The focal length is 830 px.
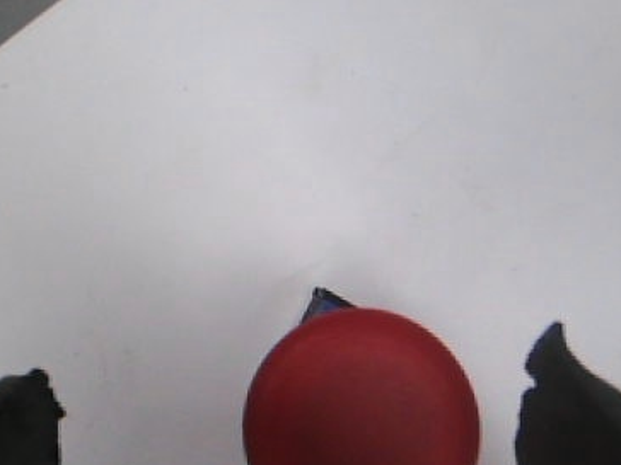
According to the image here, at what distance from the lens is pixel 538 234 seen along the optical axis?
0.703 feet

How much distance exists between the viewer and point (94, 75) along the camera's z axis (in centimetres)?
21.1

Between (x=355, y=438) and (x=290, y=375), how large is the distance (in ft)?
0.047

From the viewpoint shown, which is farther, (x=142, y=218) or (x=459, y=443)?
(x=142, y=218)

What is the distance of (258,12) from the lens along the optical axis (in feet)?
0.703

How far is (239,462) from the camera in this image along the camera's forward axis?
0.674ft

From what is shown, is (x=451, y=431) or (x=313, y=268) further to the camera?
(x=313, y=268)

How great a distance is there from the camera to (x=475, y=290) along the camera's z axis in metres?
0.212

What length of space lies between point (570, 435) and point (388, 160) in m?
0.119

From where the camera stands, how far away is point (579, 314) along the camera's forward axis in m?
0.213

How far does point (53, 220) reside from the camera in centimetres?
20.7

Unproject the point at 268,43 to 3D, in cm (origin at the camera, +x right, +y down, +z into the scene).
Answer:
(-1.1, -4.8, 21.4)

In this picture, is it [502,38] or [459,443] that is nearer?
[459,443]

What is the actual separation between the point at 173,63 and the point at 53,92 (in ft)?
0.101

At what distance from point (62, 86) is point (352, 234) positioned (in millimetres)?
82

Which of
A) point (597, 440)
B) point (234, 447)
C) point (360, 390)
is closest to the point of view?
point (597, 440)

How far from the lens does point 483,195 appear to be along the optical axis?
214 millimetres

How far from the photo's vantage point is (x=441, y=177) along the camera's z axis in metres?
0.214

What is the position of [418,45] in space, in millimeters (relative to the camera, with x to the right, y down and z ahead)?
(28, -48, 216)

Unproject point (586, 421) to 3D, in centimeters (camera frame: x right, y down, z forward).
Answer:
(3.2, 2.2, 10.0)

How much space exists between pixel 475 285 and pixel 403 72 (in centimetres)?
5.7

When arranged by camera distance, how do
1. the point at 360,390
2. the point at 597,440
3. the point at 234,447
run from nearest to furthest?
the point at 597,440 < the point at 360,390 < the point at 234,447

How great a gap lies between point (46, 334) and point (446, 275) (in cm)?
10.1
